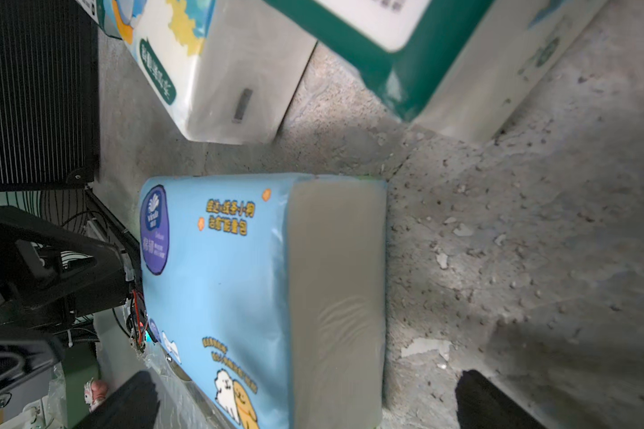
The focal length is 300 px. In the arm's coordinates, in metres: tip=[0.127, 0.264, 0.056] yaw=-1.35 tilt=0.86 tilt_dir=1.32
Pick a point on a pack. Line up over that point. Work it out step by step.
Pack: pixel (257, 303)
Going straight down, the gripper lands at: (324, 373)
Error right in the picture ≈ -0.018 m
Error up in the picture ≈ 0.021 m
Picture right, in the arm's axes = (cos(yaw), sin(yaw)) = (cos(-1.35), sin(-1.35)) = (0.219, -0.976)
Picture up, in the arm's axes = (-sin(yaw), cos(yaw)) = (0.976, 0.219)
Move = error right × picture right + error up × picture up = -0.018 × (0.219, -0.976) + 0.021 × (0.976, 0.219) = (0.017, 0.022) m
New position = tip + move = (0.127, 0.264) + (0.017, 0.022) = (0.144, 0.286) m
Distance to move = √(0.017² + 0.022²) = 0.028 m
Lined up already (within 0.02 m)? 0.028 ≥ 0.02, so no
